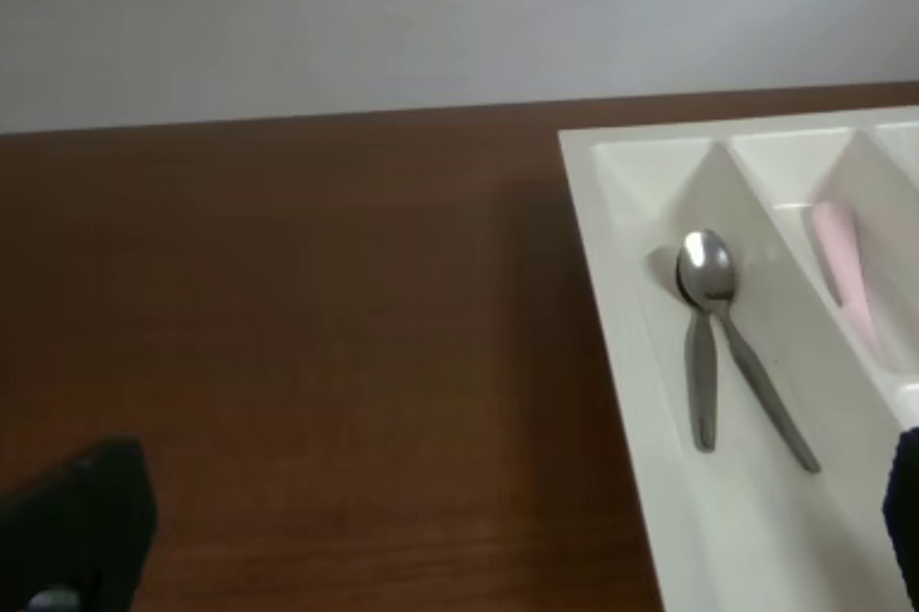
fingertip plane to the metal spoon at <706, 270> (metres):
0.261
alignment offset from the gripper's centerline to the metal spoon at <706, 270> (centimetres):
right: 9.0 / down: 12.9
